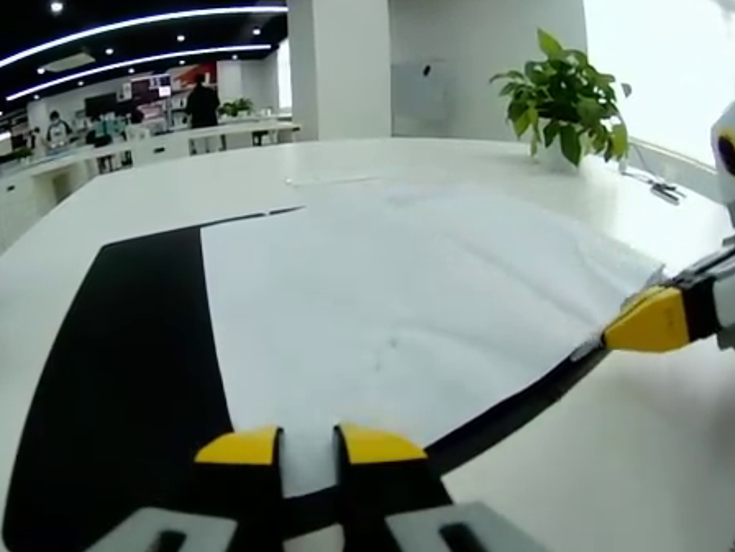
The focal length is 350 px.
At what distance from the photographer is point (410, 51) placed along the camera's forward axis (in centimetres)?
323.8

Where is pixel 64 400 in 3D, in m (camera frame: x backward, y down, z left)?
(-0.112, 0.064, 0.144)

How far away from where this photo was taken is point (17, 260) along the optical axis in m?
0.250

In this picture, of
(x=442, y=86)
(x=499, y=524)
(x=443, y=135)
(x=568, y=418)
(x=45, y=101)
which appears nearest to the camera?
(x=499, y=524)

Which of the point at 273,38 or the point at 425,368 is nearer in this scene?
the point at 425,368

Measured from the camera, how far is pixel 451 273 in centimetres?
22.7

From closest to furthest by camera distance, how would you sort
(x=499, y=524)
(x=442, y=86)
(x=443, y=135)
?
1. (x=499, y=524)
2. (x=442, y=86)
3. (x=443, y=135)

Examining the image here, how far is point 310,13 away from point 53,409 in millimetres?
3059

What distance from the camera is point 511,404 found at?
0.452 ft

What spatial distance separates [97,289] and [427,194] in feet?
1.148

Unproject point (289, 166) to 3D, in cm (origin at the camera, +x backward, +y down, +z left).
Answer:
(-62.2, -20.8, 14.4)

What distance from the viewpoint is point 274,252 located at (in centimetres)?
26.4

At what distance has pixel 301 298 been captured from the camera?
0.205 metres

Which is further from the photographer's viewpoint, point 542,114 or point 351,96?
point 351,96

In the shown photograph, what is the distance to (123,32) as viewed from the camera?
347.8cm

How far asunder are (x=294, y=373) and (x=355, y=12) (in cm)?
313.1

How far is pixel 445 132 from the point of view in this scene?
10.365 ft

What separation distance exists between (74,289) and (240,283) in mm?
149

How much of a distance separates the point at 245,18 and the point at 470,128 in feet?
15.280

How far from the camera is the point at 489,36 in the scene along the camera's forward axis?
93.77 inches

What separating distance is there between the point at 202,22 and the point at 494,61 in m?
4.919

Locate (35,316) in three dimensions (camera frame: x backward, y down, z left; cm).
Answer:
(-16.6, 3.2, 24.3)

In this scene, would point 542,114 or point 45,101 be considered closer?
point 542,114
